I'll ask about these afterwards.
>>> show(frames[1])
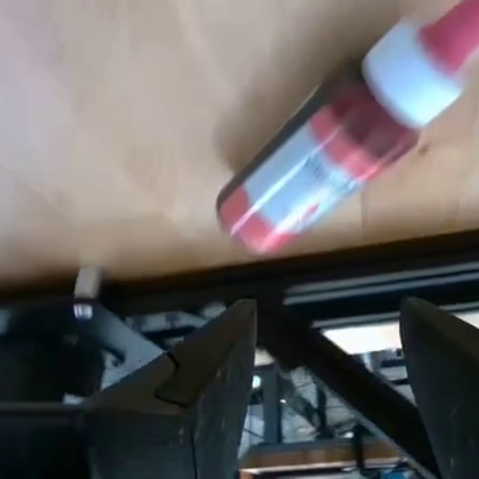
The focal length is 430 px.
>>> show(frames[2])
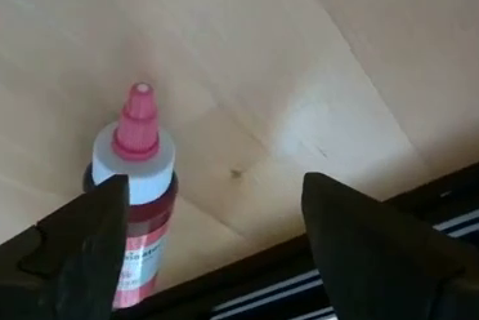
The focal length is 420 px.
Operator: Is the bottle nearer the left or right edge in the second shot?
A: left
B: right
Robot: A
